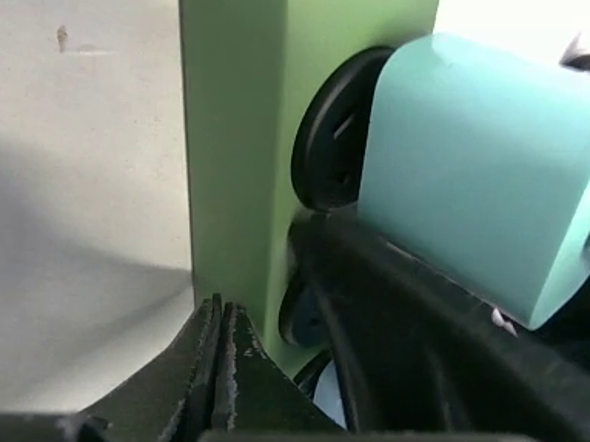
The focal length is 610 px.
depth at the point at column 202, row 276 = 157 millimeters
Distance (the point at column 77, row 378, the point at column 546, row 274) = 112 millimeters
distance camera to the point at column 546, row 274 = 107 millimeters
which nearer the point at column 259, row 395 or the point at column 77, row 378 = The point at column 259, row 395
sensor-to-point at column 393, row 217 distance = 126 millimeters
line length the point at column 193, row 6 to the point at column 259, row 395 = 74 millimeters
straight-line distance the point at column 23, row 140 to the point at column 393, row 217 = 74 millimeters
